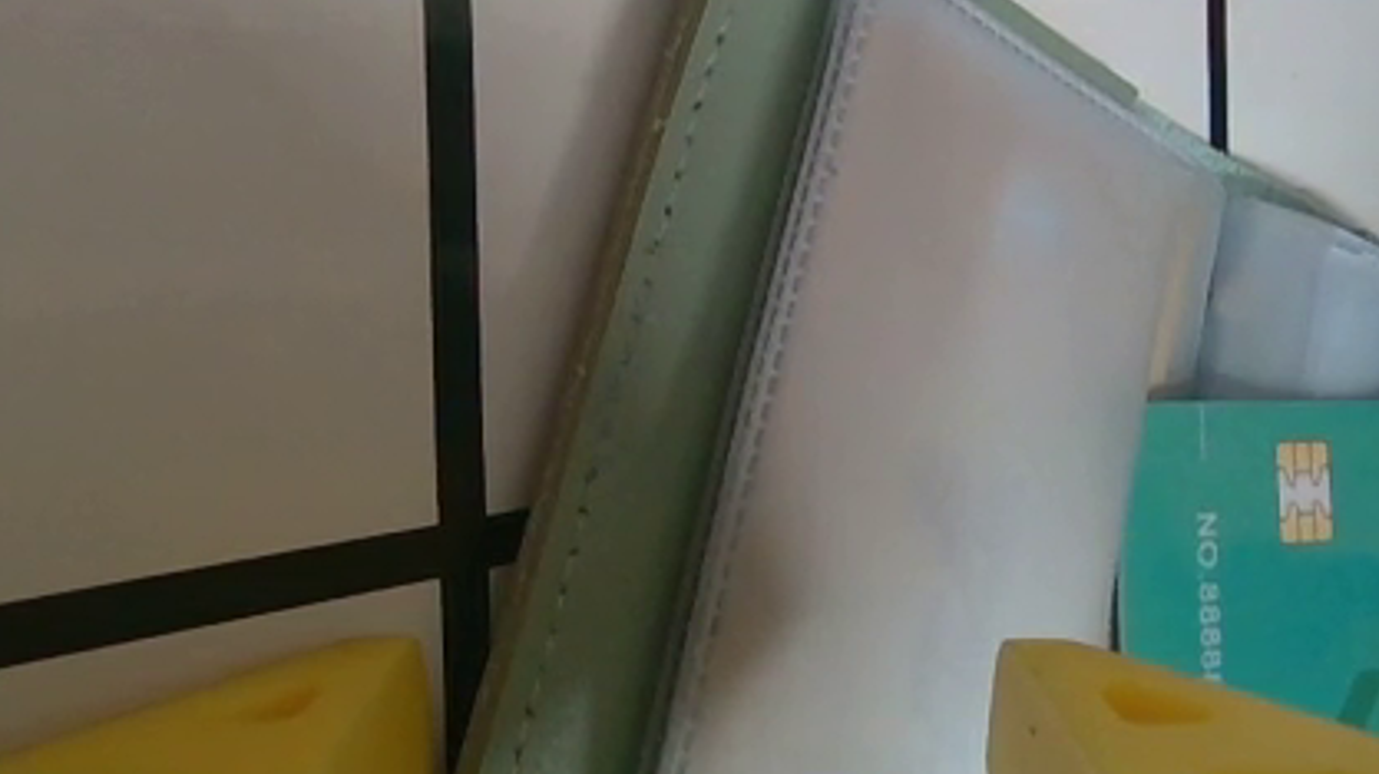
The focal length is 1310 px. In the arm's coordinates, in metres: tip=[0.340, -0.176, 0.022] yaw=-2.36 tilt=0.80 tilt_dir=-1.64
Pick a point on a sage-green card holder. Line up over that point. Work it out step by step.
Sage-green card holder: at (699, 415)
Spot straight below the gripper: (670, 681)
Gap right in the picture ≈ 0.005 m
Gap up in the picture ≈ 0.019 m
Picture right, in the arm's axes = (cos(yaw), sin(yaw)) = (cos(-2.36), sin(-2.36)) = (-0.710, -0.704)
Picture up, in the arm's axes = (-sin(yaw), cos(yaw)) = (0.704, -0.710)
Move = gap right × picture right + gap up × picture up = 0.005 × (-0.710, -0.704) + 0.019 × (0.704, -0.710) = (0.010, -0.017) m
Target = tip + move = (0.340, -0.176) + (0.010, -0.017) = (0.350, -0.193) m
Length of the move = √(0.010² + (-0.017)²) = 0.01972 m
Already lined up (within 0.02 m)? 0.01972 < 0.02, so yes
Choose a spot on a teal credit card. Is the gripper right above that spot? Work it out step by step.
Teal credit card: at (1294, 567)
Spot straight below the gripper: (670, 681)
Gap right in the picture ≈ 0.077 m
Gap up in the picture ≈ -0.002 m
Picture right, in the arm's axes = (cos(yaw), sin(yaw)) = (cos(-2.36), sin(-2.36)) = (-0.710, -0.704)
Picture up, in the arm's axes = (-sin(yaw), cos(yaw)) = (0.704, -0.710)
Move = gap right × picture right + gap up × picture up = 0.077 × (-0.710, -0.704) + (-0.002) × (0.704, -0.710) = (-0.056, -0.053) m
Target = tip + move = (0.340, -0.176) + (-0.056, -0.053) = (0.284, -0.229) m
Length of the move = √((-0.056)² + (-0.053)²) = 0.077 m
Lined up (within 0.02 m)? 0.077 ≥ 0.02, so no
